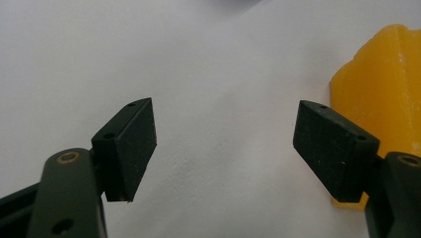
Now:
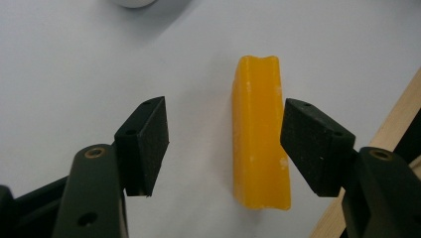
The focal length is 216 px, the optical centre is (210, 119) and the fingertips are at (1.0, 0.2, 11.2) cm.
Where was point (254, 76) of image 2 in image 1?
[407, 48]
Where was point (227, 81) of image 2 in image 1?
[325, 70]
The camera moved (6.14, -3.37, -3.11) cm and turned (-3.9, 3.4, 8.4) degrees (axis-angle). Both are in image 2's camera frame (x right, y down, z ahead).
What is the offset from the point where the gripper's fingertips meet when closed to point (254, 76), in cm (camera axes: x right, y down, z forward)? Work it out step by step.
In image 1: (407, 48)
Lens distortion: small
Corrected for the turn = (407, 48) rotated by (3.9, -3.4, -8.4) degrees = (377, 8)
Parallax in x = 377 - 254 = 123 px
Pixels from centre = 377 - 210 = 167 px
Depth = (focal length * move right - pixels from centre * move ahead) / parallax = (216 * 6.14 - 167 * (-3.11)) / 123 = (1326.24 - (-519.37)) / 123 = 1845.61 / 123 = 15.0 cm
Right of the camera = (x - centre x) * depth / focal length = (254 - 210) * 15.0 / 216 = 3.1 cm
Down from the camera = (y - centre y) * depth / focal length = (76 - 119) * 15.0 / 216 = -3.0 cm
Offset = (right, down, depth) - fingertips = (3.1, -3.0, 15.0) - (1.0, 0.2, 11.2) = (2.1, -3.2, 3.8) cm
Would the fingertips close on that exact spot? no
